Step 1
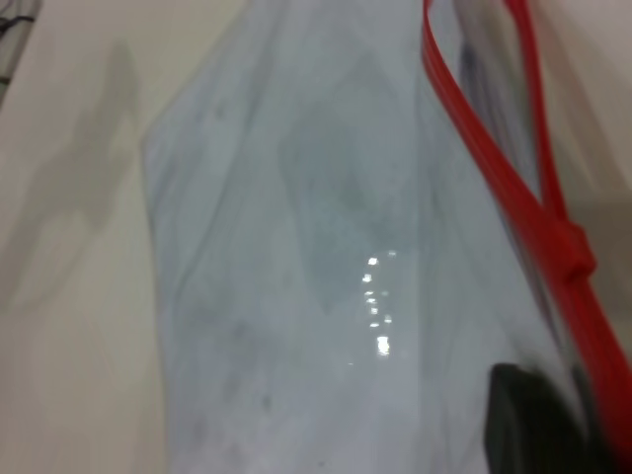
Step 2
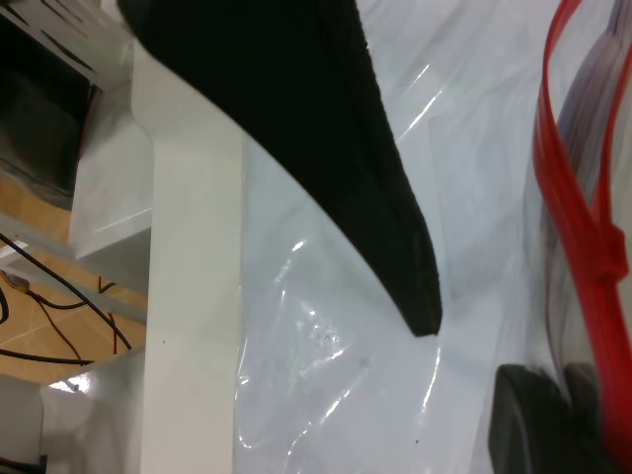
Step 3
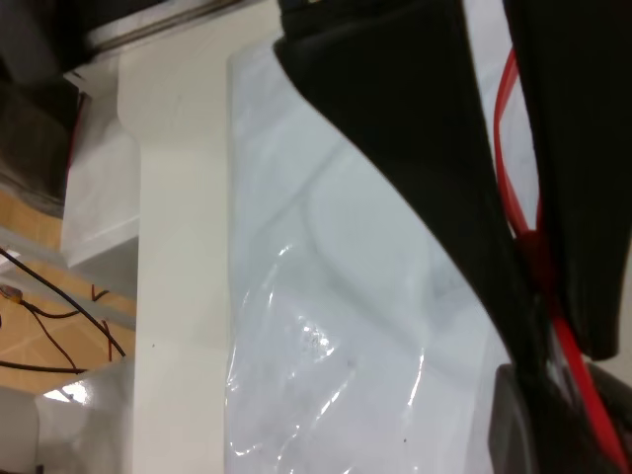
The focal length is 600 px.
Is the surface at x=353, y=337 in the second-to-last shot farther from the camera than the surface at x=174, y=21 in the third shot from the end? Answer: No.
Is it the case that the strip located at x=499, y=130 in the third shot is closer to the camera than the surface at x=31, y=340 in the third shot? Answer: Yes.
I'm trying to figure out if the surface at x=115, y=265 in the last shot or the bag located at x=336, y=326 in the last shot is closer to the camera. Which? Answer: The bag located at x=336, y=326 in the last shot.
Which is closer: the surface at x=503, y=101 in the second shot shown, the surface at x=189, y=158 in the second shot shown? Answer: The surface at x=503, y=101 in the second shot shown.
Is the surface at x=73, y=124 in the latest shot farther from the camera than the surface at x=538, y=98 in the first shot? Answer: Yes.
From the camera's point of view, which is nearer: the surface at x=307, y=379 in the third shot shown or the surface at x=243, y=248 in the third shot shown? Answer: The surface at x=307, y=379 in the third shot shown.
